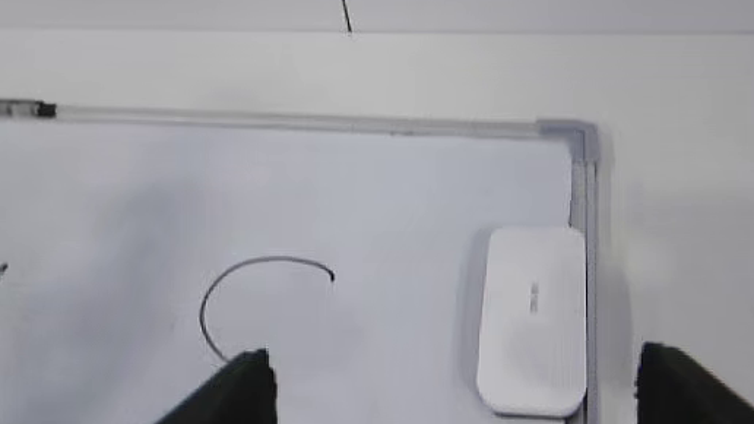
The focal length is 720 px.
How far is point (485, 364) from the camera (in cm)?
42.3
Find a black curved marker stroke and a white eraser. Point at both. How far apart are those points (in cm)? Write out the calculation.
Black curved marker stroke: at (262, 259), depth ~ 50.3 cm
White eraser: at (532, 332), depth ~ 43.3 cm
Offset across the image ~ 18.7 cm
Depth offset = 50.3 - 43.3 = 7.0 cm
Distance = sqrt(offset across the image**2 + depth offset**2) = sqrt(18.7**2 + 7.0**2) = 20.0 cm
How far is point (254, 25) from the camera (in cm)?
69.6
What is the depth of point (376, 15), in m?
0.673
